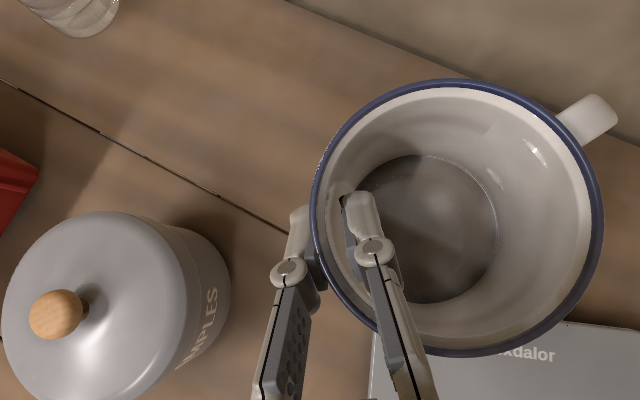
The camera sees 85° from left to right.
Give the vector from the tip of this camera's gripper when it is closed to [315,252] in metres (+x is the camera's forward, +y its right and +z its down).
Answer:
(-0.017, -0.007, 0.003)

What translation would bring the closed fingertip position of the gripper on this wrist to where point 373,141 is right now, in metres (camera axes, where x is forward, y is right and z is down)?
(0.016, 0.016, -0.038)

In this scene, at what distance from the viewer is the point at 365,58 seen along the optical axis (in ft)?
0.88

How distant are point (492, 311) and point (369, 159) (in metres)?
0.08

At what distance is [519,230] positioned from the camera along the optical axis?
15.1cm

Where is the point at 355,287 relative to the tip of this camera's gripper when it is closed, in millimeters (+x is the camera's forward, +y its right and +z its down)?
(-6, 7, 17)

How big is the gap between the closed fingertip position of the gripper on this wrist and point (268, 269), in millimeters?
129

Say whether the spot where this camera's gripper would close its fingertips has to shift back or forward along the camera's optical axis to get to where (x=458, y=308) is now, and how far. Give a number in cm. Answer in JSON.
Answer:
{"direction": "forward", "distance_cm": 2.3}

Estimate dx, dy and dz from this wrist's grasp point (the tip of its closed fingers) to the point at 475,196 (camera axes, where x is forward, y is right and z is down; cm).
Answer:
(5.3, 7.5, -1.5)

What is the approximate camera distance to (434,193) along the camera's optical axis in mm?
185

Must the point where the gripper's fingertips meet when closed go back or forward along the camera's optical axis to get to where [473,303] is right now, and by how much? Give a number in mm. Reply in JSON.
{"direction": "forward", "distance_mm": 20}

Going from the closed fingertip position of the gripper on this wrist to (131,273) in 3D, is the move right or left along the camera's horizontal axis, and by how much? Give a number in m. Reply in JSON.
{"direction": "left", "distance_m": 0.098}

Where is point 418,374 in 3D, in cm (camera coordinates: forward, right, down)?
(7.0, 2.0, 3.5)

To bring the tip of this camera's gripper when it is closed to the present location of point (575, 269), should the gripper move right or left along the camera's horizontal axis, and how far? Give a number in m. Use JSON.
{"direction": "right", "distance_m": 0.070}

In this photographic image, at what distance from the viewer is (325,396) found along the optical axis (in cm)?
22.7

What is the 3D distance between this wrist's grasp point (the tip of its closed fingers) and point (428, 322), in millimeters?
47

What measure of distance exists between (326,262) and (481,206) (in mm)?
107

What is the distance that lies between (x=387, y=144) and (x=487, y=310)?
3.15 inches

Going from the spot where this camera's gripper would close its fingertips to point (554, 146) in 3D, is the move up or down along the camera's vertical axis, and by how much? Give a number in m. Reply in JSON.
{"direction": "up", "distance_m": 0.031}

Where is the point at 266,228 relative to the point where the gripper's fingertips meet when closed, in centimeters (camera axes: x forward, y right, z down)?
(12.2, -4.4, 0.7)
